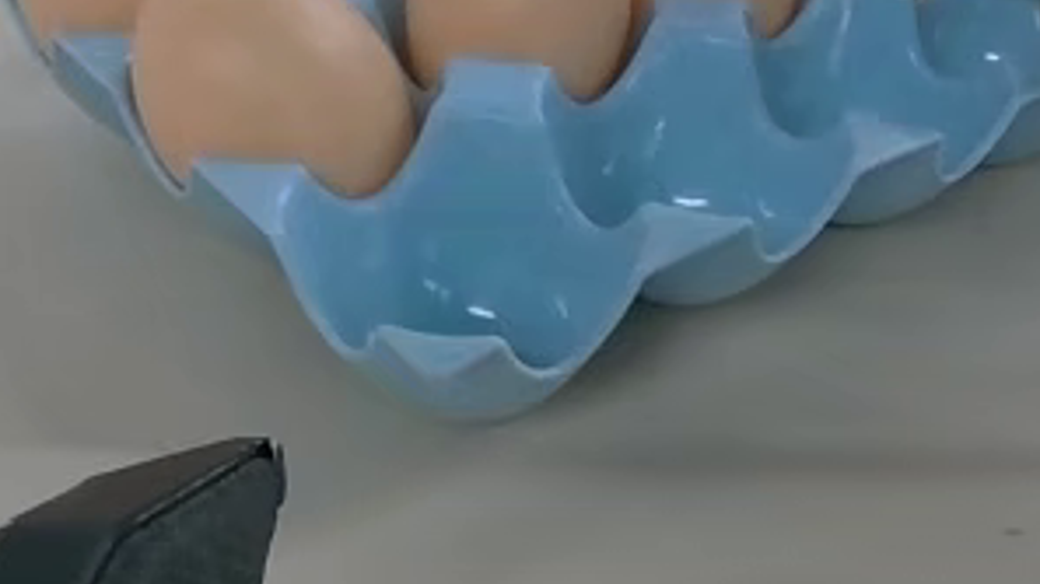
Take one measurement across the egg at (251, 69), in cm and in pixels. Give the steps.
True span ≈ 4.0 cm
Edges: (129, 55), (408, 88)
Span in pixels = sqrt((408 - 129)^2 + (88 - 55)^2) = 281 px
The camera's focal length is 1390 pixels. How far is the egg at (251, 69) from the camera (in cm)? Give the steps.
Distance = focal length * true span / span in pixels = 1390 * 4.0 / 281 = 19.8 cm
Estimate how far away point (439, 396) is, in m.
0.180
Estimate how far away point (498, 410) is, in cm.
19.3
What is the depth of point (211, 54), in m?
0.196
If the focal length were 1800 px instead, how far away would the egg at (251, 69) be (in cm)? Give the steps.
Distance = focal length * true span / span in pixels = 1800 * 4.0 / 281 = 25.6 cm
